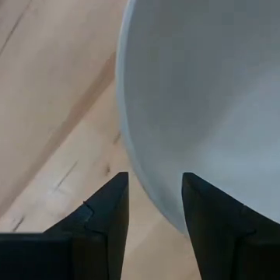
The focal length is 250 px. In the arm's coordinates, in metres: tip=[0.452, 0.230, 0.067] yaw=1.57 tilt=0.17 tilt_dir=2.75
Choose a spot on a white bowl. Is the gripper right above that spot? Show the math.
White bowl: at (259, 102)
Going straight down, the gripper lands at: (159, 186)
Error right in the image ≈ 0.071 m
Error up in the image ≈ 0.034 m
Image right, in the arm's axes = (cos(yaw), sin(yaw)) = (cos(1.57), sin(1.57)) = (0.001, 1.000)
Image up, in the arm's axes = (-sin(yaw), cos(yaw)) = (-1.000, 0.001)
Move = error right × image right + error up × image up = 0.071 × (0.001, 1.000) + 0.034 × (-1.000, 0.001) = (-0.034, 0.071) m
New position = tip + move = (0.452, 0.230) + (-0.034, 0.071) = (0.418, 0.301) m
Distance to move = √((-0.034)² + 0.071²) = 0.079 m
Lined up (within 0.02 m)? 0.079 ≥ 0.02, so no
